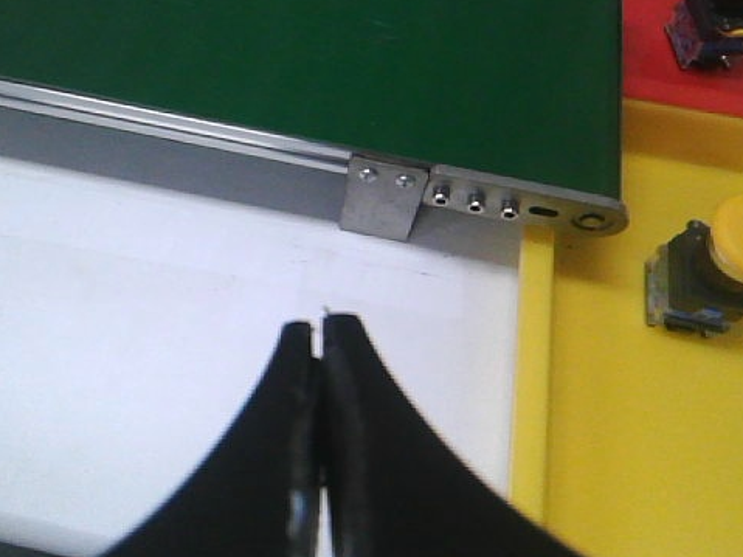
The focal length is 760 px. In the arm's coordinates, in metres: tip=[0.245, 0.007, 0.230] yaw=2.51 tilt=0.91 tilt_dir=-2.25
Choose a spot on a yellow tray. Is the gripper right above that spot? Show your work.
Yellow tray: pixel (672, 444)
Spot straight below the gripper: (304, 542)
Offset right in the picture ~ 0.156 m
Offset up in the picture ~ 0.036 m
Picture right, in the arm's axes = (cos(yaw), sin(yaw)) = (cos(2.51), sin(2.51)) = (-0.807, 0.590)
Picture up, in the arm's axes = (-sin(yaw), cos(yaw)) = (-0.590, -0.807)
Move = offset right * picture right + offset up * picture up = 0.156 * (-0.807, 0.590) + 0.036 * (-0.590, -0.807) = (-0.147, 0.063) m
Target = tip + move = (0.245, 0.007) + (-0.147, 0.063) = (0.098, 0.070) m
Length of the move = sqrt((-0.147)**2 + 0.063**2) = 0.160 m
Lined up (within 0.02 m)? 0.160 >= 0.02, so no
